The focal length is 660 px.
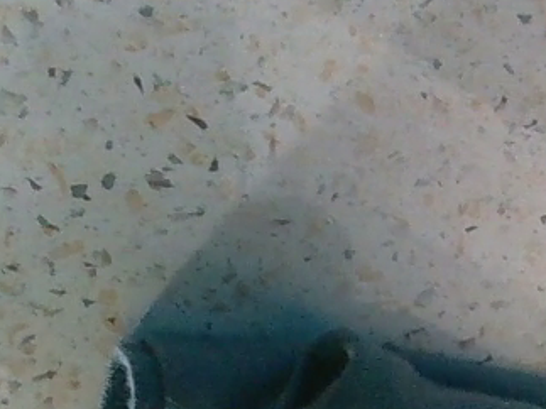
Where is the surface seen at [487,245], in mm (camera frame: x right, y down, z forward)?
(41, 8, 123)

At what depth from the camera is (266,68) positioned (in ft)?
0.36

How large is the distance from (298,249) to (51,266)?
0.134 ft

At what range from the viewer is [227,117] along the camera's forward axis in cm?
11.0

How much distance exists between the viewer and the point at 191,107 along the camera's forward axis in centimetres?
10.8

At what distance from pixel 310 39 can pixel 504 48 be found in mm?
36

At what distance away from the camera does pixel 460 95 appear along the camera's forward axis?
0.12 meters

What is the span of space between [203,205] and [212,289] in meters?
0.01

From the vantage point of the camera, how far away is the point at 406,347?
124 millimetres

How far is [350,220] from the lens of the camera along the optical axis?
0.384 feet

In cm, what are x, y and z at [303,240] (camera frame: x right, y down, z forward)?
(0.6, 0.6, 11.6)

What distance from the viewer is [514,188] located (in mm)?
122

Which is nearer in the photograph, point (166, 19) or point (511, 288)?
point (166, 19)

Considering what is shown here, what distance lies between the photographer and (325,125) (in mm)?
113

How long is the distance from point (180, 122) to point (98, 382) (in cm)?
4.7

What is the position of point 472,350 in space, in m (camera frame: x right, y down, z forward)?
(0.040, 0.029, 0.127)

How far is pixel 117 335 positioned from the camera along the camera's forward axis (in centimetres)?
11.3

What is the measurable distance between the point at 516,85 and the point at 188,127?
5.9 centimetres

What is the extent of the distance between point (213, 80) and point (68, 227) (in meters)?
0.03
